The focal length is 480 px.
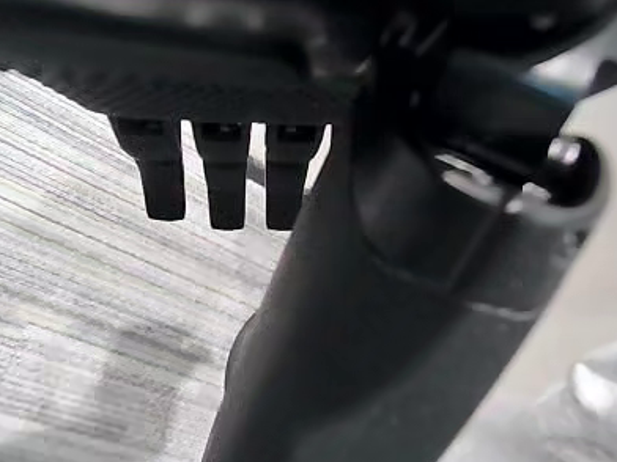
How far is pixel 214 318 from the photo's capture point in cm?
66.4

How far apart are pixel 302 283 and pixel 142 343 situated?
0.596m

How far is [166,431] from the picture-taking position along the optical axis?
589 millimetres

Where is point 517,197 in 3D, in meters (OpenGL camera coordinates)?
(0.023, 0.003, -0.055)

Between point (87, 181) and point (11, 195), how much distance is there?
0.093 meters

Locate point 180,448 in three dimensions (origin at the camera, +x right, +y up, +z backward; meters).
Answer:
(-0.169, -0.287, -0.592)

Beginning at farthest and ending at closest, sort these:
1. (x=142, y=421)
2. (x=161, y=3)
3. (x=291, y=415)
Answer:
(x=142, y=421)
(x=291, y=415)
(x=161, y=3)

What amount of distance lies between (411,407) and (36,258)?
61.3 centimetres

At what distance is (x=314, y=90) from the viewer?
2.50 inches

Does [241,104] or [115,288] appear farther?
[115,288]

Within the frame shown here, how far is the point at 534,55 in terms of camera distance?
53 millimetres

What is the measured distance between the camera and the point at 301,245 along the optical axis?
0.069 meters

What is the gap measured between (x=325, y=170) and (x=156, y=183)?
0.098 metres

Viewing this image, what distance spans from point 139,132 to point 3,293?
54.2cm

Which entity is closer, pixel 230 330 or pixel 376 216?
pixel 376 216

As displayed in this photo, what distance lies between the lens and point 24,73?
62 mm

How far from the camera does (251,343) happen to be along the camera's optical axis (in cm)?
8.4

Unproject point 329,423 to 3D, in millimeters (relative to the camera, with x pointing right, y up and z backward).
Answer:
(3, -29, -70)

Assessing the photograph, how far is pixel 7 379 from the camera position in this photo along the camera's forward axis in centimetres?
51.8

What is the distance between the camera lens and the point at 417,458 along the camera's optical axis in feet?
0.244

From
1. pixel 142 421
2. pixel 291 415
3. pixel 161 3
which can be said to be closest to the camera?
pixel 161 3

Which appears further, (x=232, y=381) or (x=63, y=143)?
(x=63, y=143)

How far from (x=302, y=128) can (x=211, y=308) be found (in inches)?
22.98
